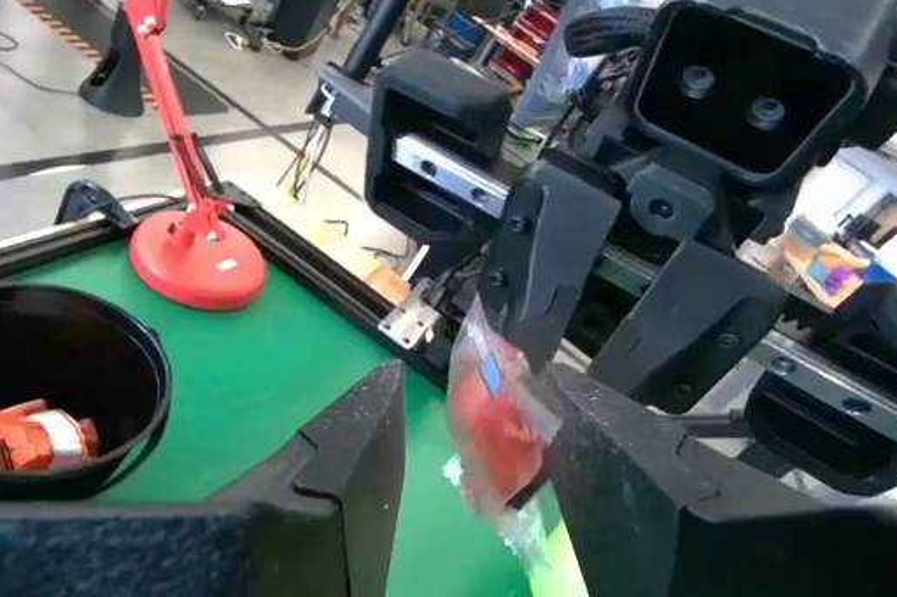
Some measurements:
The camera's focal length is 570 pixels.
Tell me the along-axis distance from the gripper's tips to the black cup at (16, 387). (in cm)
roughly 25.6 cm

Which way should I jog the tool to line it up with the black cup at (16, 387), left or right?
left

